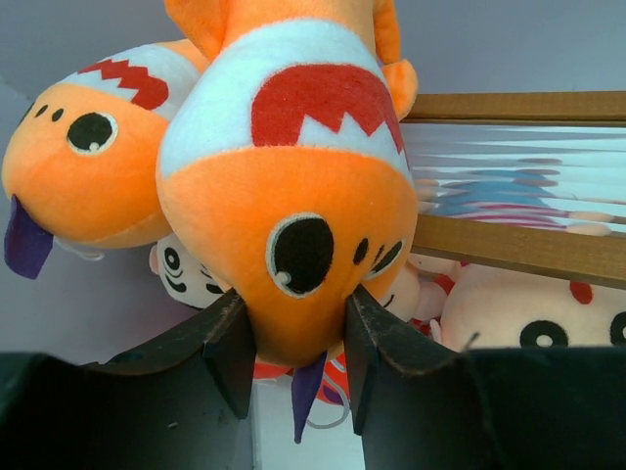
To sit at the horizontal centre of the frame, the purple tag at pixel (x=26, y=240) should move right.
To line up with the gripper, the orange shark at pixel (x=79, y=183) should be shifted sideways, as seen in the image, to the right.
